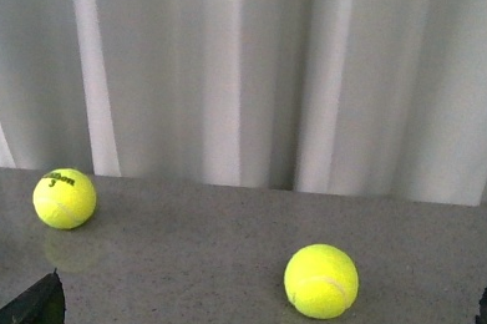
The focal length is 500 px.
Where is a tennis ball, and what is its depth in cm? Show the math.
Pixel: (323, 284)
Endpoints: (284, 281), (358, 281)
Span in the image = 358 - 284 = 74 px
Physical span ≈ 6.7 cm
Distance = focal length * physical span / span in the image = 500 * 6.7 / 74 = 45.3 cm
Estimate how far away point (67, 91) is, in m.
0.68
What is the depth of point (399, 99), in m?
0.62
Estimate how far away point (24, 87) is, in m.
0.65
